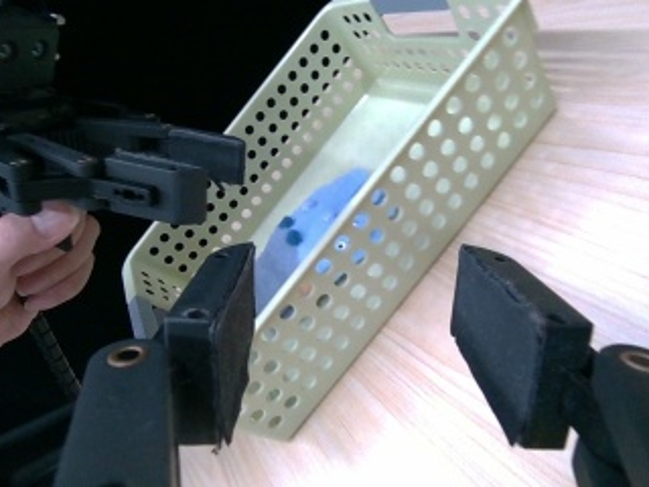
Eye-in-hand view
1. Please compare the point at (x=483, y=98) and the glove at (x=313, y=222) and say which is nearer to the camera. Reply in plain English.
I'd say the point at (x=483, y=98).
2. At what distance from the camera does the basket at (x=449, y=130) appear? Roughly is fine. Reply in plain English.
It's 9 inches away.
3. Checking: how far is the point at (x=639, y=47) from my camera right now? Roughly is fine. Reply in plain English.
10 inches or so.
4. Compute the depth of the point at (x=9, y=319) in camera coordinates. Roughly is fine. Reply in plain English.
Roughly 10 inches.
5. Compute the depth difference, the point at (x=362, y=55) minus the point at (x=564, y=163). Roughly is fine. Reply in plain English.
The point at (x=362, y=55) sits 6 inches further back.
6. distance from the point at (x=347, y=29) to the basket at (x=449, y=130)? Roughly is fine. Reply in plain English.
Looks like 8 inches.
